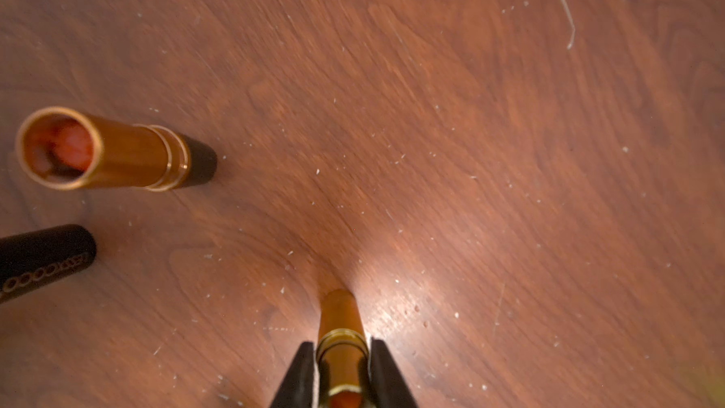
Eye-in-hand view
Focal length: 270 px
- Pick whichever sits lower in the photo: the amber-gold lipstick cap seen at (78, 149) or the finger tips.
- the finger tips
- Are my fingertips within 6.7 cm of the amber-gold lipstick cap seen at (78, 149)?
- nope
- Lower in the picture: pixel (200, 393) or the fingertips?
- pixel (200, 393)
